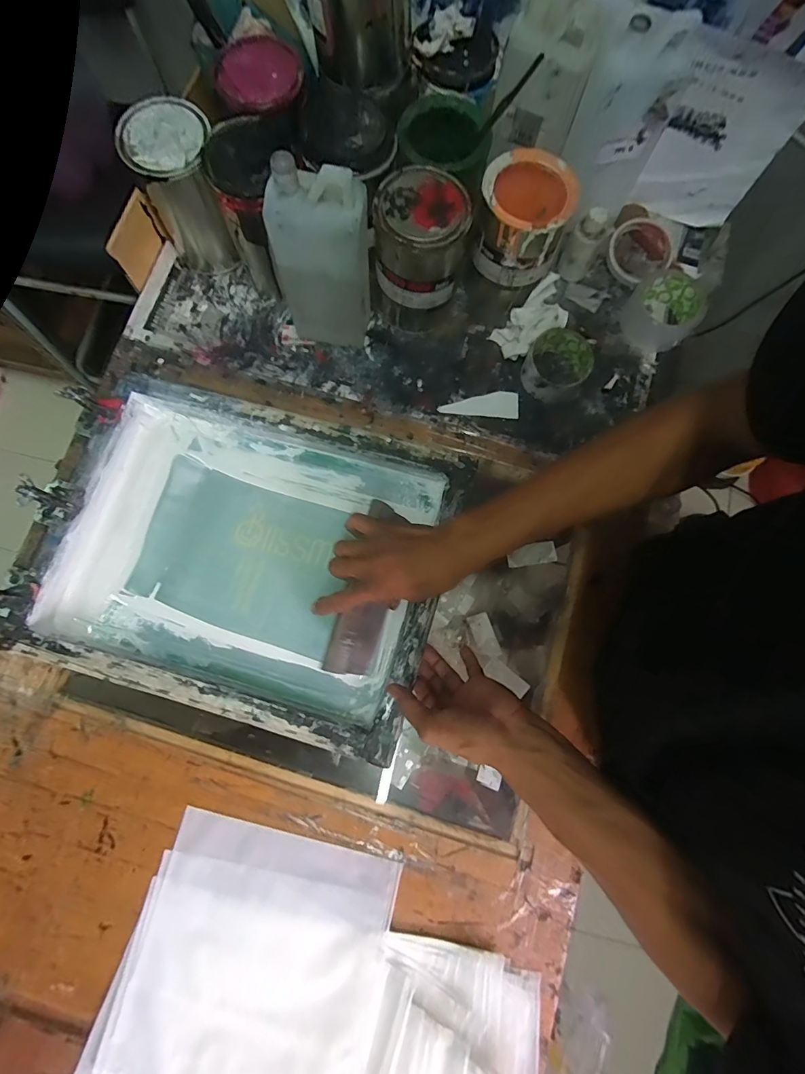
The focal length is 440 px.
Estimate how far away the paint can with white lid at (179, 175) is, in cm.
56.4
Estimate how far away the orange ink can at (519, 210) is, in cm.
53.8
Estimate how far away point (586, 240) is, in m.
0.567
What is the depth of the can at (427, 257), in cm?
55.5
